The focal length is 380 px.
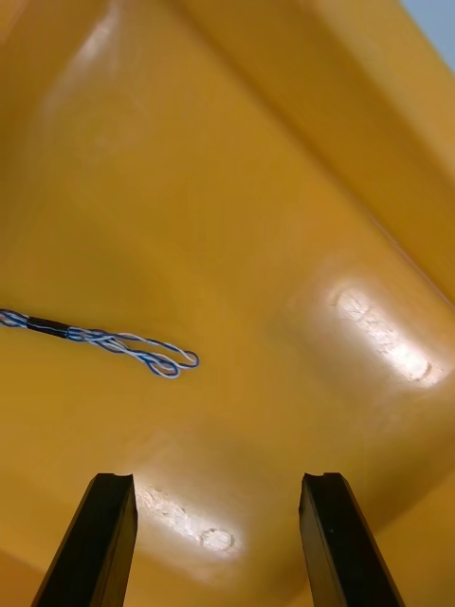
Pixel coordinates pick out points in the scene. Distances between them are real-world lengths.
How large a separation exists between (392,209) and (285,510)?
0.573ft

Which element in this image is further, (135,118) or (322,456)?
(322,456)

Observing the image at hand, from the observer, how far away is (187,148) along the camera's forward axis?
155 millimetres

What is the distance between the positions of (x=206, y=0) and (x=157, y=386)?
6.29 inches

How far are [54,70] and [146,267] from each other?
0.08 metres

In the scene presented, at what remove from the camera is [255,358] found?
18.6 centimetres

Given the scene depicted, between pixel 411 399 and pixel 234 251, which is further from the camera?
pixel 411 399

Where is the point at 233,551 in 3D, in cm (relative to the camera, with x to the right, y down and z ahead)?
(0.9, 15.0, 22.3)

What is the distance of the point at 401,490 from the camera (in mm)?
218

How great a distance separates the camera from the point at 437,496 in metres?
0.21

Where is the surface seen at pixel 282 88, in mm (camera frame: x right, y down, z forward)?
(24, -81, 141)

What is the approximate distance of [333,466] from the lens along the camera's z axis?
0.686 feet

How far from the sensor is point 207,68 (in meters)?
0.15

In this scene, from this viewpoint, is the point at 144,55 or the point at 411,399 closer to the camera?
the point at 144,55

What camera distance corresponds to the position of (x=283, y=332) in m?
0.18

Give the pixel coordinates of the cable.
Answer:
[113,341]

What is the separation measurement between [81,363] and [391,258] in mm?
156

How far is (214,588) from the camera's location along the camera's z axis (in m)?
0.23
